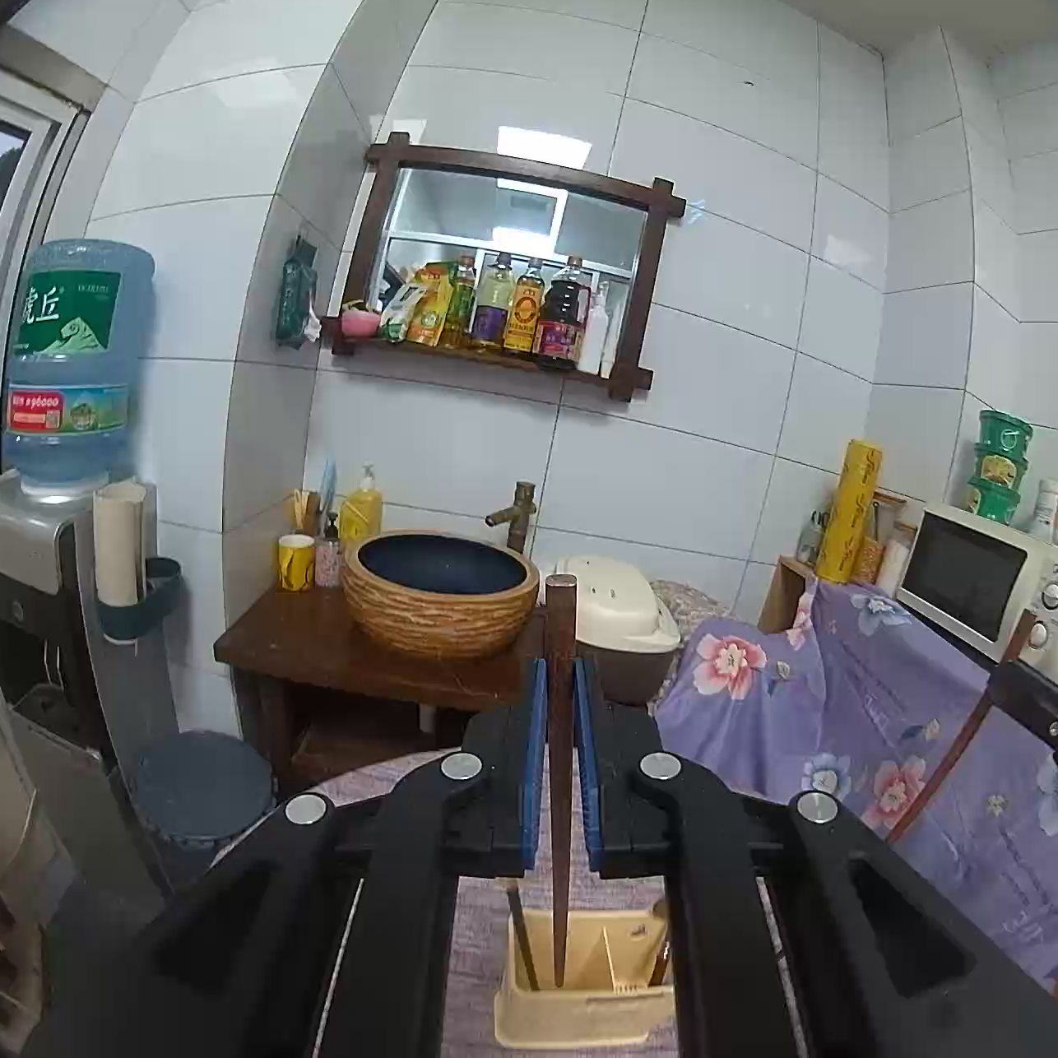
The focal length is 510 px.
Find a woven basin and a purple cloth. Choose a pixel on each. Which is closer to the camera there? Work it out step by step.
Woven basin: pixel (419, 614), depth ≈ 79.5 cm
Purple cloth: pixel (849, 703), depth ≈ 93.1 cm
Comparison: 79.5 < 93.1
Answer: woven basin
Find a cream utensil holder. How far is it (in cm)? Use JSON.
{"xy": [611, 940], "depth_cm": 29.0}
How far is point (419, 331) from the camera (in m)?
0.989
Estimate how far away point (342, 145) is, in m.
0.751
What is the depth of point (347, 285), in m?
0.992
